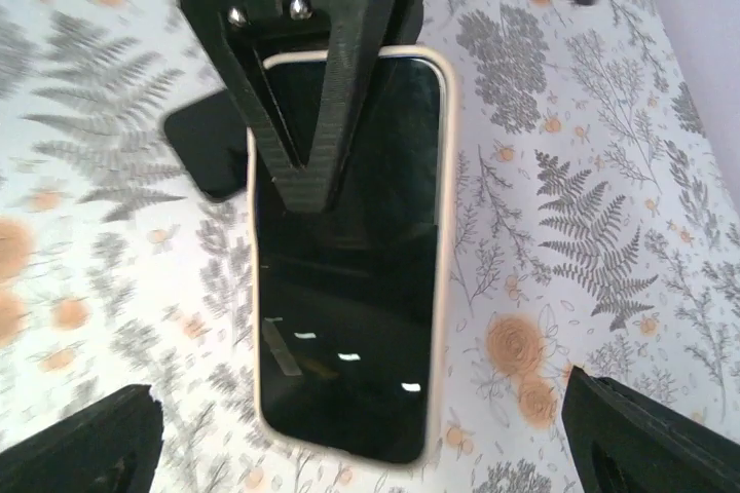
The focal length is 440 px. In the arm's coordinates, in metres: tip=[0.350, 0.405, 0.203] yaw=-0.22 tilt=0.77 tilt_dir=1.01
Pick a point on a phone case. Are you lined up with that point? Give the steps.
Phone case: at (416, 51)
Where the gripper would land if lowered vertically: (310, 393)
Offset right in the image ≈ 0.018 m
Offset up in the image ≈ 0.103 m
Image right, in the arm's axes = (cos(yaw), sin(yaw)) = (cos(-0.22), sin(-0.22)) = (0.976, -0.218)
Image up, in the arm's axes = (-sin(yaw), cos(yaw)) = (0.218, 0.976)
Move = offset right × image right + offset up × image up = 0.018 × (0.976, -0.218) + 0.103 × (0.218, 0.976) = (0.040, 0.097) m
Goal = tip + move = (0.350, 0.405) + (0.040, 0.097) = (0.390, 0.502) m
Length of the move = √(0.040² + 0.097²) = 0.105 m
Lined up (within 0.02 m)? 0.105 ≥ 0.02, so no
